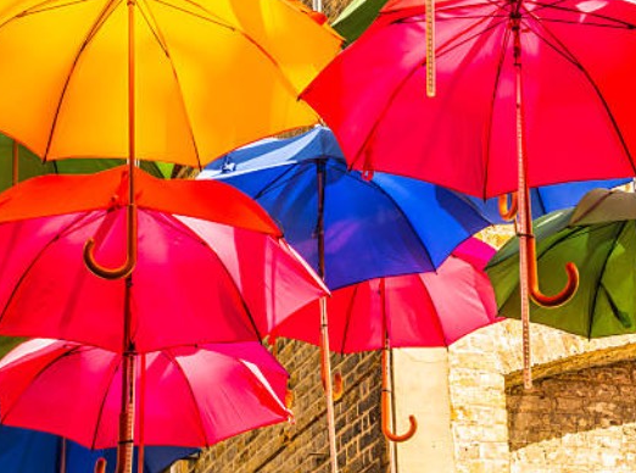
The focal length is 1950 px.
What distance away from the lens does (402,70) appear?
7.47 meters

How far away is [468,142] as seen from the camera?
7.65m

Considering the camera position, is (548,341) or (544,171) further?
(548,341)

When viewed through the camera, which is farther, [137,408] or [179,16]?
[137,408]

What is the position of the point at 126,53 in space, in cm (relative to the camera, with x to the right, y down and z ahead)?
(-77, -74, 785)

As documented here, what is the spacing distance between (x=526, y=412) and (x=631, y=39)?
12.3 ft

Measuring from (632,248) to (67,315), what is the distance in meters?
2.54

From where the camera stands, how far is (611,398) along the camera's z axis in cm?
1091

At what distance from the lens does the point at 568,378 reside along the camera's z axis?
431 inches

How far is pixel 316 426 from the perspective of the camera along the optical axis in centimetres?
1186

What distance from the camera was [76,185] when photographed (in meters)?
7.75

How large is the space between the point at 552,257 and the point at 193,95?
6.12 feet

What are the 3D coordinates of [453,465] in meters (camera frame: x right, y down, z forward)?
(0.73, 1.23, 10.49)

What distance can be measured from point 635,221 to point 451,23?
1688 mm

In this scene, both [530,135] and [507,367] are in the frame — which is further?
[507,367]

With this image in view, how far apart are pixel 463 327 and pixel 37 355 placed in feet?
6.51

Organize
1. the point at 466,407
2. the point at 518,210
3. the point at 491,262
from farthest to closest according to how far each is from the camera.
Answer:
the point at 466,407 → the point at 491,262 → the point at 518,210

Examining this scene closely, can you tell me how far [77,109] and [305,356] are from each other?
4.58 m

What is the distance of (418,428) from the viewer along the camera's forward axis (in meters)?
10.6

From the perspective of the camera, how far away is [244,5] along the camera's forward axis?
25.0ft

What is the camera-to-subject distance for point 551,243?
867 centimetres

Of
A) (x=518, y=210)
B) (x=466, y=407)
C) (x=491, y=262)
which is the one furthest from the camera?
(x=466, y=407)

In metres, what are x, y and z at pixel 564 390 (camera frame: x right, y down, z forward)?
(1.38, 0.87, 10.90)
